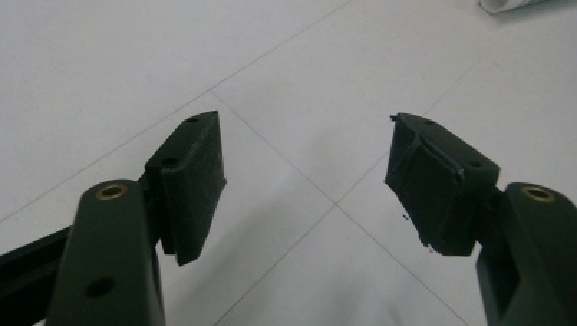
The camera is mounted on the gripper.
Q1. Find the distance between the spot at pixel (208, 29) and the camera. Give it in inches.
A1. 7.8 in.

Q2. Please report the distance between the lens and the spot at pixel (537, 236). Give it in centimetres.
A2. 6.1 cm.

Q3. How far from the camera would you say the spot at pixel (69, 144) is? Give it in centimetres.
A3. 15.1 cm.

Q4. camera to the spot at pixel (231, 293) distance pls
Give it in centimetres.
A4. 12.3 cm.

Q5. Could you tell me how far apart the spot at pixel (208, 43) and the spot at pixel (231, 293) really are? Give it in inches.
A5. 5.7 in.

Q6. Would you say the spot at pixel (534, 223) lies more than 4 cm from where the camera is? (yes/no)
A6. Yes.

